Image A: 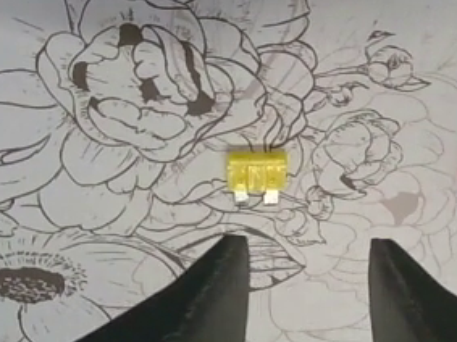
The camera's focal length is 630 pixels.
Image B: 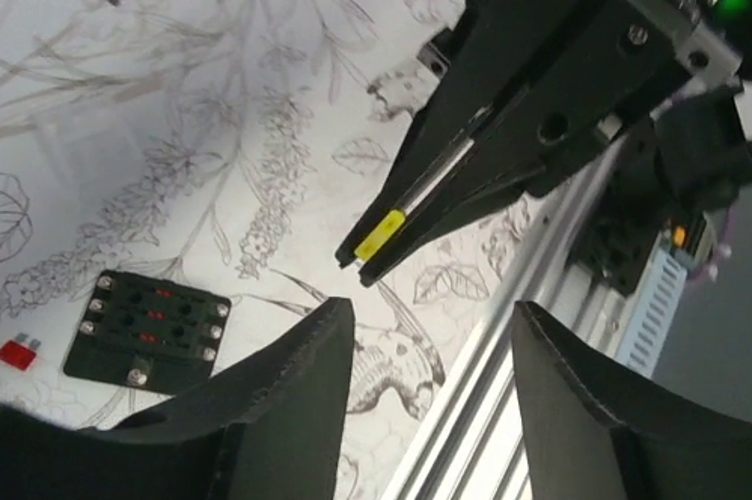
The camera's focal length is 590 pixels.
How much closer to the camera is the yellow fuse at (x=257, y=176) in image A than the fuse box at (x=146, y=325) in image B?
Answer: 0.166 metres.
